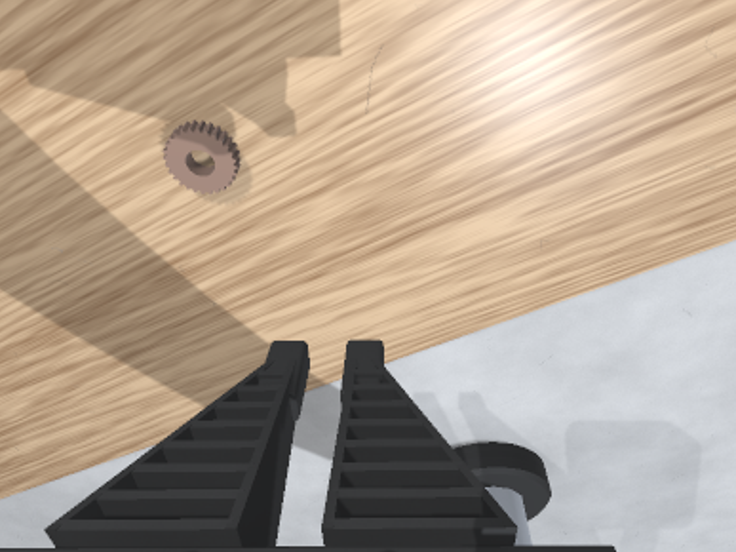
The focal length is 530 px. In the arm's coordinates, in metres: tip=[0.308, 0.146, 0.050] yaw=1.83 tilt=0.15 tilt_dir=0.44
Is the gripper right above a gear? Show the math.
Gear: at (210, 145)
Spot straight below the gripper: (343, 188)
Gap right in the picture ~ -0.047 m
Gap up in the picture ~ 0.025 m
Picture right, in the arm's axes = (cos(yaw), sin(yaw)) = (cos(1.83), sin(1.83)) = (-0.256, 0.967)
Picture up, in the arm's axes = (-sin(yaw), cos(yaw)) = (-0.967, -0.256)
Move = gap right * picture right + gap up * picture up = -0.047 * (-0.256, 0.967) + 0.025 * (-0.967, -0.256) = (-0.012, -0.052) m
Target = tip + move = (0.308, 0.146) + (-0.012, -0.052) = (0.296, 0.094) m
Length of the move = sqrt((-0.012)**2 + (-0.052)**2) = 0.053 m
Lined up (within 0.02 m)? 0.053 >= 0.02, so no
